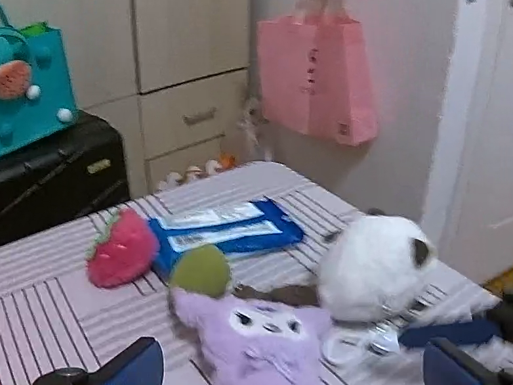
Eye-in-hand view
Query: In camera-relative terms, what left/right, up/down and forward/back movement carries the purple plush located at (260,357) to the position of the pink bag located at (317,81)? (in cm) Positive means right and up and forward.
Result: [7.9, 39.9, 77.4]
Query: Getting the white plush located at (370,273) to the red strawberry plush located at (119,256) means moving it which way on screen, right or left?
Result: left
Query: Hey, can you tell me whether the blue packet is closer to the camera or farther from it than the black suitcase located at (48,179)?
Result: closer
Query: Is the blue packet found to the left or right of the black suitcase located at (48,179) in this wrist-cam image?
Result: right
